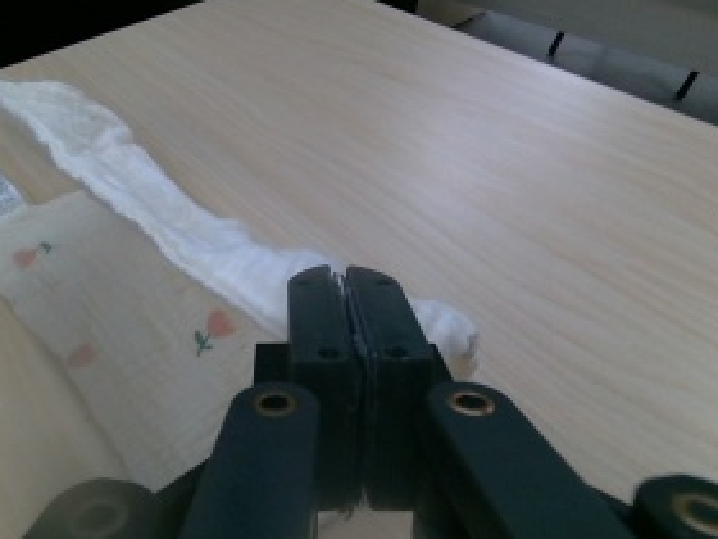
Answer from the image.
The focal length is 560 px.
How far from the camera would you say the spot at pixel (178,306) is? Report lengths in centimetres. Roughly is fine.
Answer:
I'd say 29 centimetres.
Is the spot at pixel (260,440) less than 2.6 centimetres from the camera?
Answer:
no
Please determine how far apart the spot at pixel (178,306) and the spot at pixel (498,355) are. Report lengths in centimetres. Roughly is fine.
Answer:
Around 17 centimetres.
